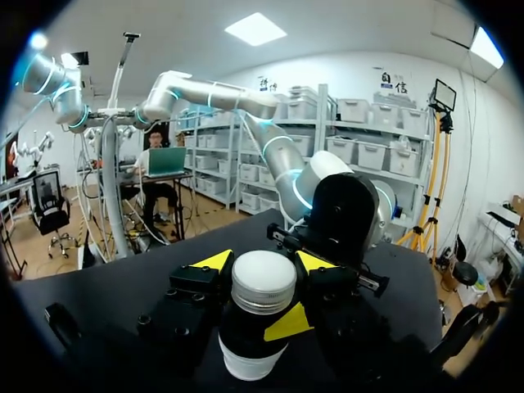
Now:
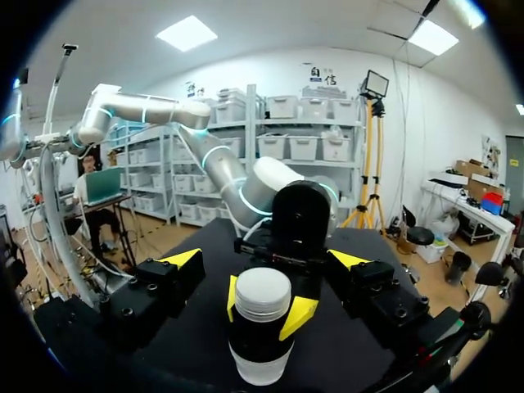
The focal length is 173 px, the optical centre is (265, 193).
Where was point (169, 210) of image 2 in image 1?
[231, 196]
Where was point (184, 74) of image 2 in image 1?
[256, 68]
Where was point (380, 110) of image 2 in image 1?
[448, 125]
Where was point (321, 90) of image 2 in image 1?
[392, 97]
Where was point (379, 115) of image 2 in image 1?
[447, 131]
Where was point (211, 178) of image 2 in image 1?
[269, 166]
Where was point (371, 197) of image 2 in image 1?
[429, 220]
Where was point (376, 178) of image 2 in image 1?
[437, 199]
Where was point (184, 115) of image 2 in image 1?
[250, 103]
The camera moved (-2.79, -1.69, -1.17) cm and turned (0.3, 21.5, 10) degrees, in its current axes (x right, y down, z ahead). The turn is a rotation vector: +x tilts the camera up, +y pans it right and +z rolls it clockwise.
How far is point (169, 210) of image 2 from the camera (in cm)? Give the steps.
Same point in image 1: (231, 196)
Lens distortion: too large to triangulate
Depth ≈ 226.8 cm
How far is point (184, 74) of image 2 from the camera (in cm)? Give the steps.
Same point in image 1: (256, 68)
Lens distortion: too large to triangulate
Depth ≈ 223.3 cm
